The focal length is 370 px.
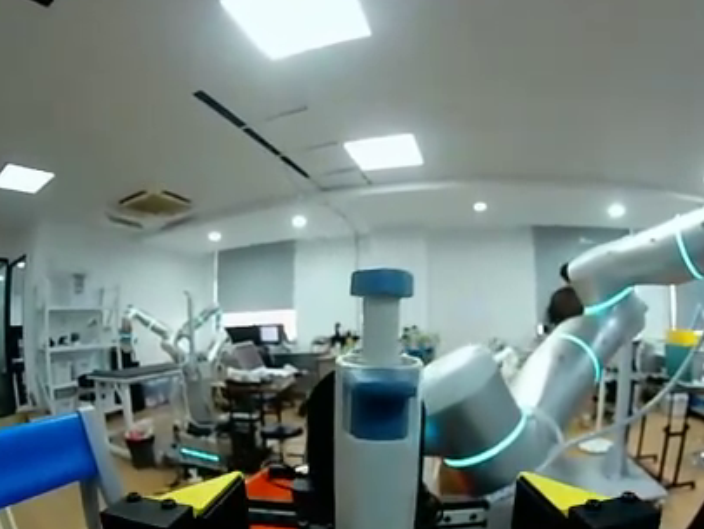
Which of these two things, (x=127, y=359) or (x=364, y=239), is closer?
(x=127, y=359)

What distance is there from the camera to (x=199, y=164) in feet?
10.383

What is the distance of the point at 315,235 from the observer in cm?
576.3

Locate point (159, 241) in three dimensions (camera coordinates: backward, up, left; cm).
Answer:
(-507.3, 48.0, 290.4)

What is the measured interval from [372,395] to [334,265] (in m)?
5.672

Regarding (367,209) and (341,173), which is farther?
(367,209)

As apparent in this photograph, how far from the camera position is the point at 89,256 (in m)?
4.052

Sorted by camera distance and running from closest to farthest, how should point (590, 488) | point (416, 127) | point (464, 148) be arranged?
point (590, 488) → point (416, 127) → point (464, 148)

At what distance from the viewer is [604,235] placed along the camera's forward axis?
4720mm

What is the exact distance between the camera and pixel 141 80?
72.22 inches

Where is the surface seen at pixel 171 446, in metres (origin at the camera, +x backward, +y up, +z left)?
(-2.587, -1.447, 1.578)

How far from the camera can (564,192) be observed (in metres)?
3.603

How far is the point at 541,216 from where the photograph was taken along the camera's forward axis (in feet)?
15.000

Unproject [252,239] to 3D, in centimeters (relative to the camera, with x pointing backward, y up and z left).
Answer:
(-583.4, 44.5, 158.9)

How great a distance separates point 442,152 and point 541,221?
2486mm

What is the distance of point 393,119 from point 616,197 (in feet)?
9.154

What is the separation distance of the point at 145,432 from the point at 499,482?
9.972 feet

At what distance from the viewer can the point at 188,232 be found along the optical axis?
16.139 ft

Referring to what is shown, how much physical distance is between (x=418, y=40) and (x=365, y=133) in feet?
3.825

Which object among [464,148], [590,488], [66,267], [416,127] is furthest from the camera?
[66,267]

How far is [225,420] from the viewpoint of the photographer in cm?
275.1

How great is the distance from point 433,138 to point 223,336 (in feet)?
8.382
